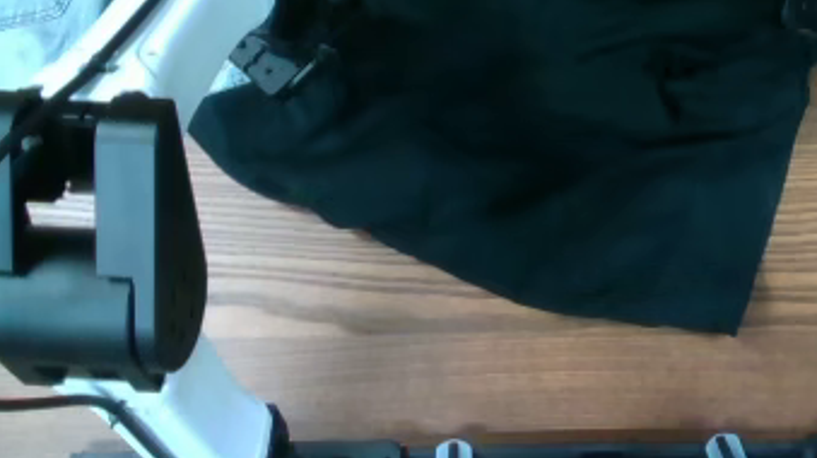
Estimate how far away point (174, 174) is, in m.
0.473
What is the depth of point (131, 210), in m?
0.459
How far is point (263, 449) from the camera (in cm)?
67.9
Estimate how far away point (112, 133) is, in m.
0.457
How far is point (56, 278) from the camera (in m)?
0.469
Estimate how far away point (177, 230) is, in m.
0.479
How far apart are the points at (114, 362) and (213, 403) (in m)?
0.142
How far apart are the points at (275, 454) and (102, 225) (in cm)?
29.8
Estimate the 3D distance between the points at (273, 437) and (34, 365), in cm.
23.6
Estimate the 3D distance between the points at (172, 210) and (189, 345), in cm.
7.1
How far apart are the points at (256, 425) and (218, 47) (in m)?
0.246
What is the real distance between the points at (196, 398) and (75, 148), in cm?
16.6
